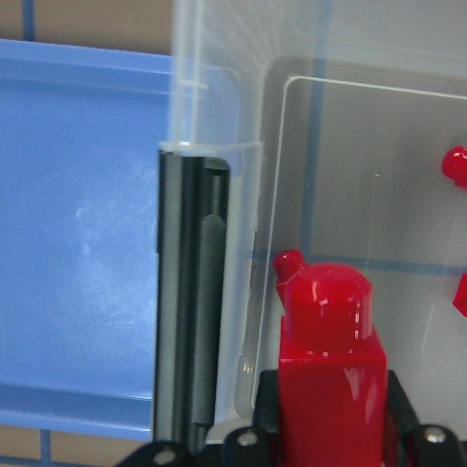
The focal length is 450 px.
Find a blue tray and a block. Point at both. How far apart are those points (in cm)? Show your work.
Blue tray: pixel (66, 195), depth ≈ 39.1 cm
Block: pixel (329, 360), depth ≈ 12.1 cm
Difference in the image plane ≈ 21.7 cm
Depth difference = 39.1 - 12.1 = 27.0 cm
Distance = sqrt(difference in the image plane^2 + depth difference^2) = sqrt(21.7^2 + 27.0^2) = 34.6 cm
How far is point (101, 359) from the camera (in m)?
0.422
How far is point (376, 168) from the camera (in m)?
0.382
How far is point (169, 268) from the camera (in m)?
0.221
